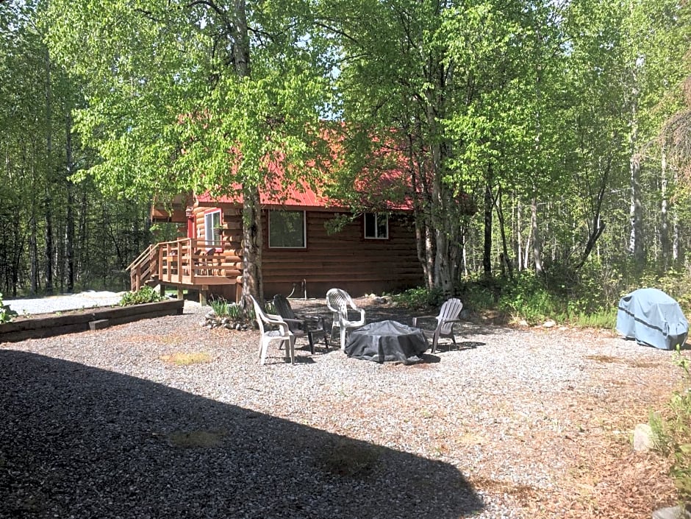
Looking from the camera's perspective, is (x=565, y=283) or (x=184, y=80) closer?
(x=184, y=80)

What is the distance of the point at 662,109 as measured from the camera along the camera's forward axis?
13.4 meters

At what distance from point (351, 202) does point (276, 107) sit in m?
5.67

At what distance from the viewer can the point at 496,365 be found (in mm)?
7078

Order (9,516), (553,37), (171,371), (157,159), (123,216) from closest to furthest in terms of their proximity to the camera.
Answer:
(9,516)
(171,371)
(157,159)
(553,37)
(123,216)

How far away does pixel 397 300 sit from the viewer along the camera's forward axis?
14.2 meters

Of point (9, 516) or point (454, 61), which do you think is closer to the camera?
point (9, 516)

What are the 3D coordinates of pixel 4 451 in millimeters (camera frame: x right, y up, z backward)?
(-2613, -1471, -3729)

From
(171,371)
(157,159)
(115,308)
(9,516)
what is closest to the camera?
(9,516)

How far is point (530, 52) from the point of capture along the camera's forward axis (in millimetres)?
12008

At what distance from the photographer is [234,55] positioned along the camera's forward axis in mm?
9922

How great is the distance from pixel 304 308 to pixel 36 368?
7393mm

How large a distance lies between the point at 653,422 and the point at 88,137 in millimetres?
9496

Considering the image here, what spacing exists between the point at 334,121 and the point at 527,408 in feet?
27.0

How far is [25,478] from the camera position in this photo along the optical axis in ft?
10.9

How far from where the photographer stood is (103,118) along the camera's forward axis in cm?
877

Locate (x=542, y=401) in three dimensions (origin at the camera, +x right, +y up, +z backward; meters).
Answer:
(2.18, -1.58, -5.40)

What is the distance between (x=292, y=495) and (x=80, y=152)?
83.7 ft

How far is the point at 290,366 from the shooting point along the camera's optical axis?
702 cm

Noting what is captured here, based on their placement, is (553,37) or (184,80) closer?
(184,80)

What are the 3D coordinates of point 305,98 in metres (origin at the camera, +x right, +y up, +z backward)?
(-0.66, 2.64, -7.96)

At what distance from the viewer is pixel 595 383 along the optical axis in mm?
6113

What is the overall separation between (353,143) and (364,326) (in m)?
5.87
